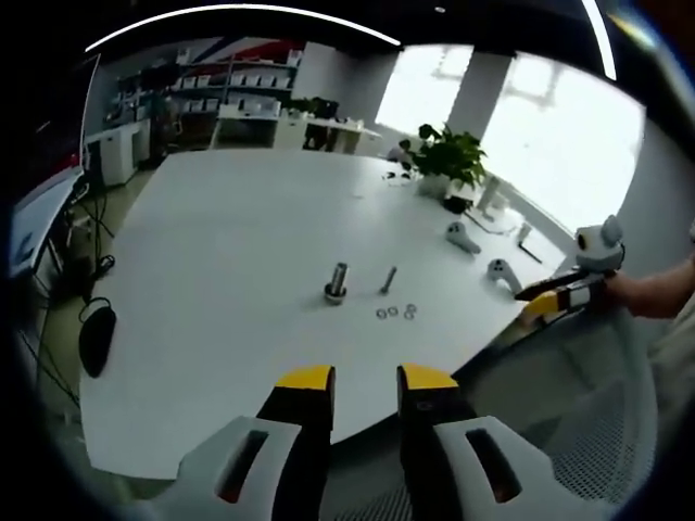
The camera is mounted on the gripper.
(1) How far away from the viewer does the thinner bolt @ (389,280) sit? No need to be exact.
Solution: about 0.40 m
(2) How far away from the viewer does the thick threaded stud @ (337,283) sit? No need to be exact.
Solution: about 0.35 m
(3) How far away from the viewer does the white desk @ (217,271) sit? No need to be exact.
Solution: about 0.34 m
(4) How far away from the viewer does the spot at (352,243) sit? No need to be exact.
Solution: about 0.51 m
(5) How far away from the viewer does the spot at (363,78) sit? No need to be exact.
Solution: about 3.71 m
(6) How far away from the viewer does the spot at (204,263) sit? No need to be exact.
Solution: about 0.34 m
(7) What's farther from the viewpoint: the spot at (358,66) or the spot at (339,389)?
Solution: the spot at (358,66)
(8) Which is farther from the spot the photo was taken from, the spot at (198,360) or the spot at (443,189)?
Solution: the spot at (443,189)
